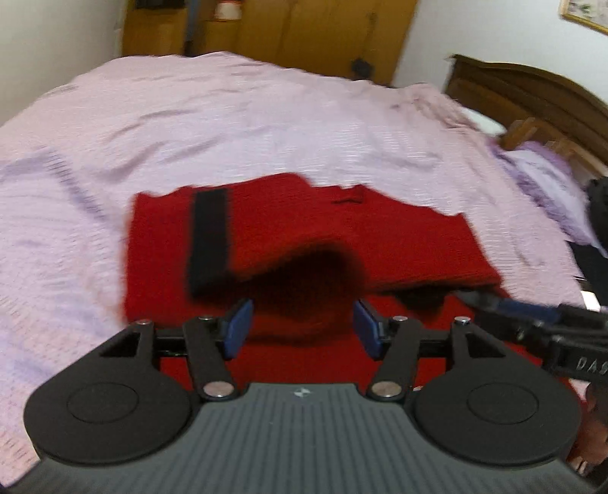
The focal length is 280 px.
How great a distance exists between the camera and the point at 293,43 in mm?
2193

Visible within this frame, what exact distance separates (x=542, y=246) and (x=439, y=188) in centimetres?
29.4

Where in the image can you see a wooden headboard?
(532, 99)

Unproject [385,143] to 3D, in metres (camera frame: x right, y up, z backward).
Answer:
(0.188, 0.231, -0.607)

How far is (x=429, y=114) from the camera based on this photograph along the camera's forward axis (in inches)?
44.86

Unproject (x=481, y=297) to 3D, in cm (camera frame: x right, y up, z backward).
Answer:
(21.9, -6.7, -29.6)

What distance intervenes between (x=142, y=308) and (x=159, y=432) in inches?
6.76

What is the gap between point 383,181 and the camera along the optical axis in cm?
47.3

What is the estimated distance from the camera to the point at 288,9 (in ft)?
6.38

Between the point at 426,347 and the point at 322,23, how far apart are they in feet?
9.54

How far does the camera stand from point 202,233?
0.23 m

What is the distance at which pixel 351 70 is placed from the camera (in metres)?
2.46

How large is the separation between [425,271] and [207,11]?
10.706 feet

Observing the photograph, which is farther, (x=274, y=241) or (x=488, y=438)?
(x=274, y=241)

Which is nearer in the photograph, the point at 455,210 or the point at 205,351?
the point at 205,351

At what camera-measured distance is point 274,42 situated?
2.16 meters

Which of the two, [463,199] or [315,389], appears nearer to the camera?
[315,389]

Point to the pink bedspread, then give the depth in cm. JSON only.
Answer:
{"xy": [227, 125], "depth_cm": 49.9}

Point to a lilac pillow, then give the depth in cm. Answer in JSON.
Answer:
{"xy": [543, 178], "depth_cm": 73.2}

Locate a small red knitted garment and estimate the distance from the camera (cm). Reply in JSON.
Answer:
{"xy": [265, 243], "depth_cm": 20.8}

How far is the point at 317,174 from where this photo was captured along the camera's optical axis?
0.43m
